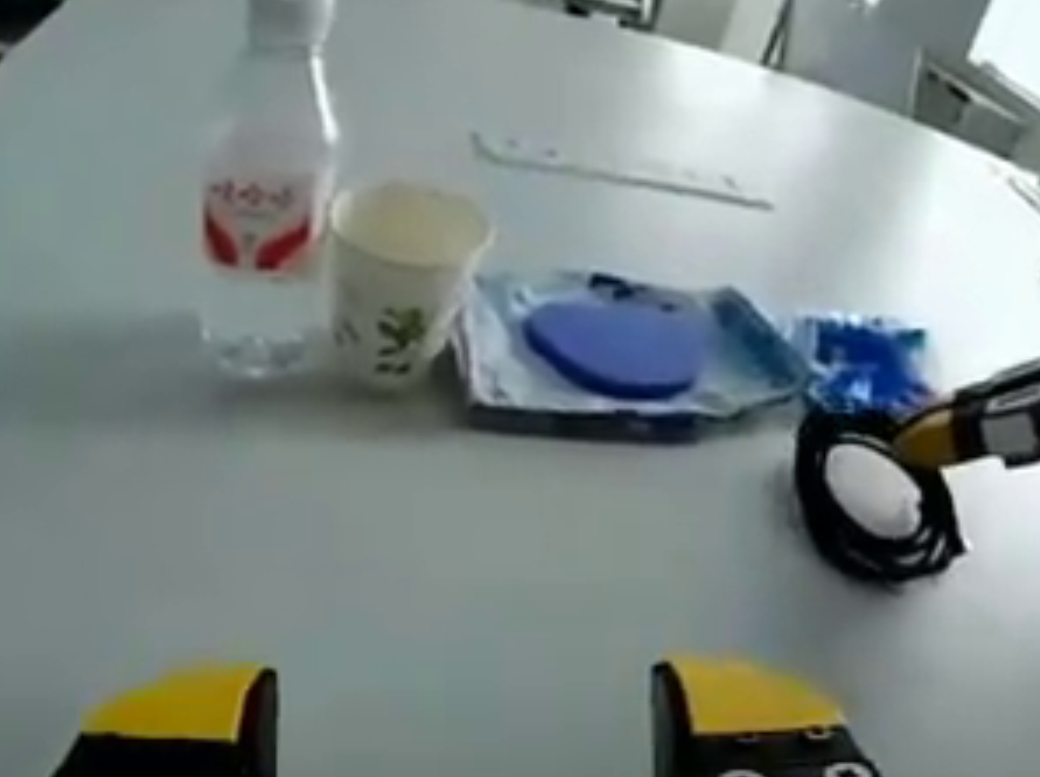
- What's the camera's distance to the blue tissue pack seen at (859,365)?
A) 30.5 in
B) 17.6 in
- B) 17.6 in
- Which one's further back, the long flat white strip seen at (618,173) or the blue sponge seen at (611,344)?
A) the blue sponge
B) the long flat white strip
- B) the long flat white strip
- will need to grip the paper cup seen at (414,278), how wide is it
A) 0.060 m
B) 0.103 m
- A) 0.060 m
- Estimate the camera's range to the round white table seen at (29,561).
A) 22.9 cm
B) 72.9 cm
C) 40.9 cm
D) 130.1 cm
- A) 22.9 cm
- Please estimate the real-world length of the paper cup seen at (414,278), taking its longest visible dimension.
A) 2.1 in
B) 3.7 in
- B) 3.7 in
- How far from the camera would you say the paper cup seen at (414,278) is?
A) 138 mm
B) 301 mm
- B) 301 mm
